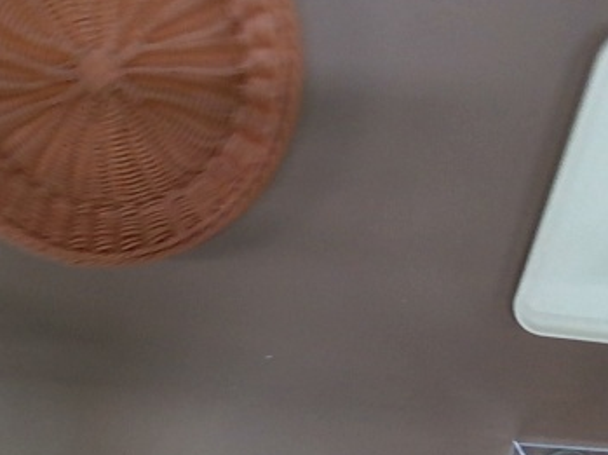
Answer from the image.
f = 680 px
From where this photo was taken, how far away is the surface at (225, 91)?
52.6 cm
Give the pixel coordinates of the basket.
(89, 58)
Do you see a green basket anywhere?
no
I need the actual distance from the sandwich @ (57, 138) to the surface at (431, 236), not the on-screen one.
no sandwich in view
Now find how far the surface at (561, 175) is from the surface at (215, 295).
30.5 cm
